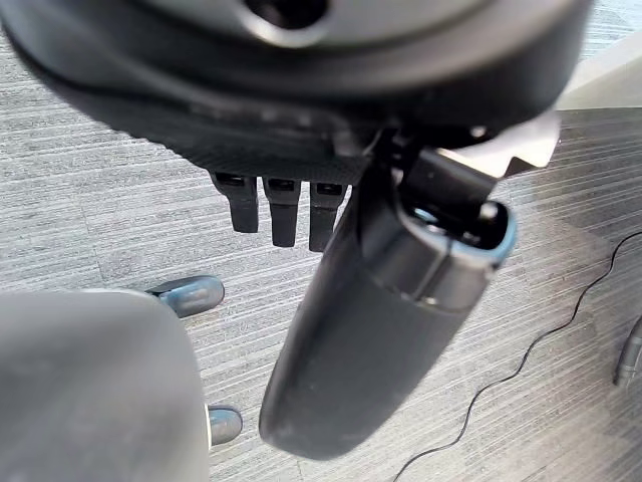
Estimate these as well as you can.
[request] From where this photo was taken, how far away is the spot at (443, 281)?
a: 3 centimeters
b: 6 centimeters
c: 9 centimeters
d: 2 centimeters
[reply] b: 6 centimeters
[request] From where this photo was taken, how far away is the spot at (444, 303)?
a: 10 centimeters
b: 6 centimeters
[reply] b: 6 centimeters
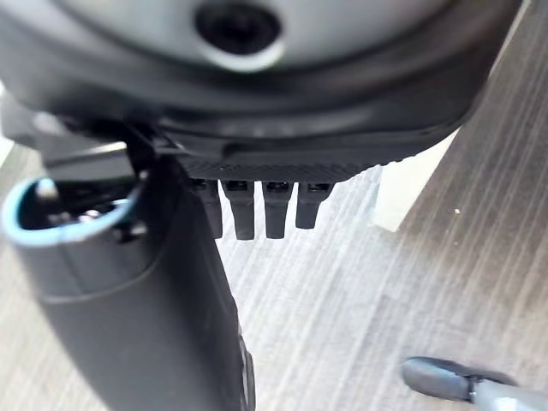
[request] From where this photo was taken, how far away is the spot at (312, 239)?
a: 64 centimeters
b: 110 centimeters
c: 188 centimeters
[reply] a: 64 centimeters
[request] From where this photo was taken, how far away is the spot at (491, 111)?
a: 56 centimeters
b: 39 centimeters
[reply] a: 56 centimeters
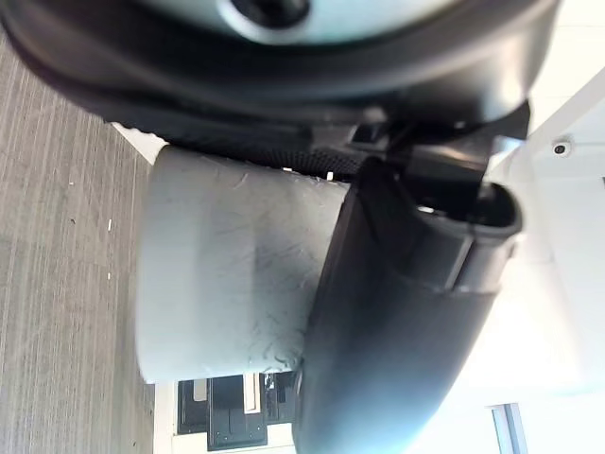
[request] From where this photo was taken, how far away is the spot at (316, 44)?
a: 10 centimeters
b: 4 centimeters
c: 47 centimeters
d: 21 centimeters
[reply] b: 4 centimeters
[request] From where this photo was taken, how far away is the spot at (201, 319)?
a: 2 centimeters
b: 16 centimeters
c: 8 centimeters
d: 4 centimeters
[reply] c: 8 centimeters
